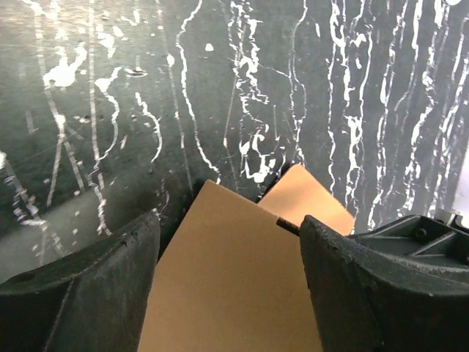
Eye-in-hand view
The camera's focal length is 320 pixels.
left or right from the fingertips to the cardboard at pixel (297, 198): Right.
remaining end effector advance to the cardboard at pixel (297, 198): 8.5 centimeters.
